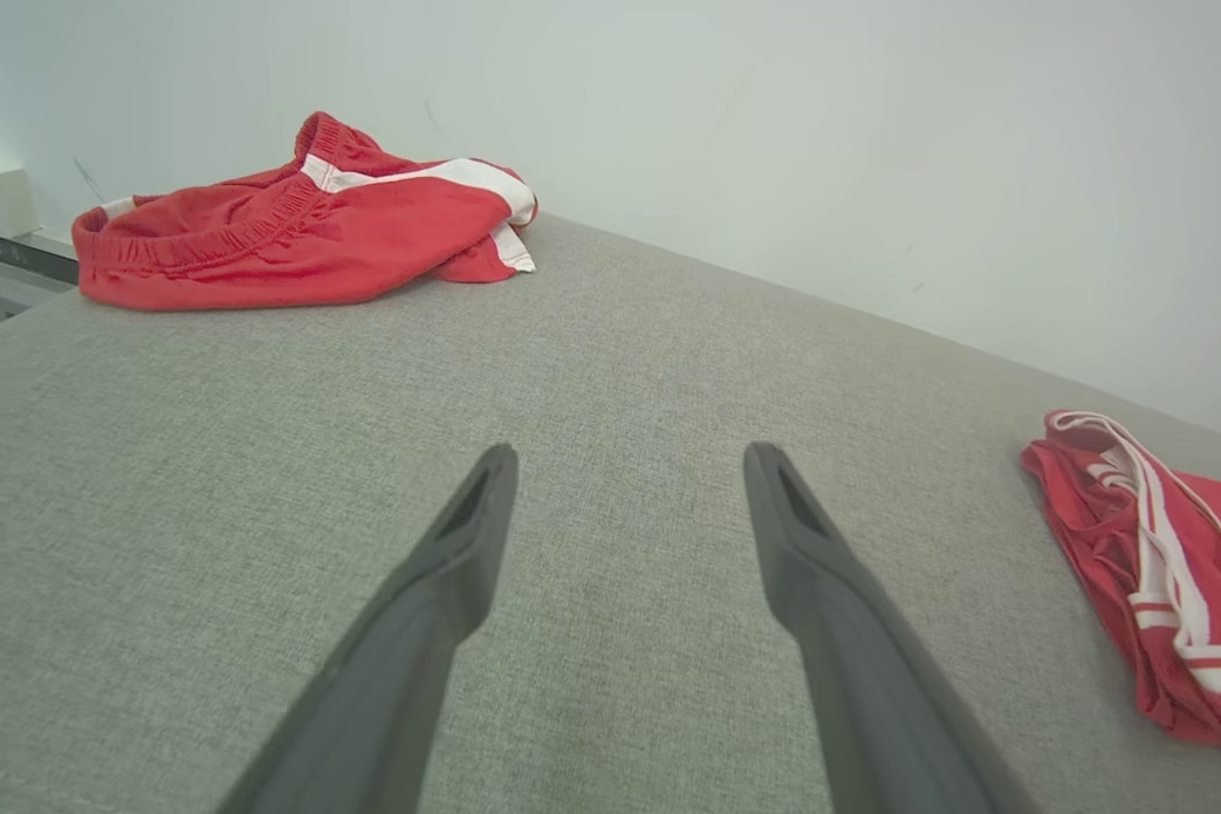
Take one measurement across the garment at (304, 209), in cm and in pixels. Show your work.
True size ≈ 25.4 cm
Opposite edges: (77, 220), (534, 198)
Apparent size = √((534 − 77)² + (220 − 198)²) = 458 px
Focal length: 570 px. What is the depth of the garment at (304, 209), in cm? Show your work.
Depth = focal length × true size ÷ apparent size = 570 × 25.4 ÷ 458 = 31.6 cm
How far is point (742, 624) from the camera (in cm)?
20.8
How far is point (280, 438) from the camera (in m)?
0.222
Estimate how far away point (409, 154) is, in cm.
64.4
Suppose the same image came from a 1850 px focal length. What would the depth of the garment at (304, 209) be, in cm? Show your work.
Depth = focal length × true size ÷ apparent size = 1850 × 25.4 ÷ 458 = 102.6 cm
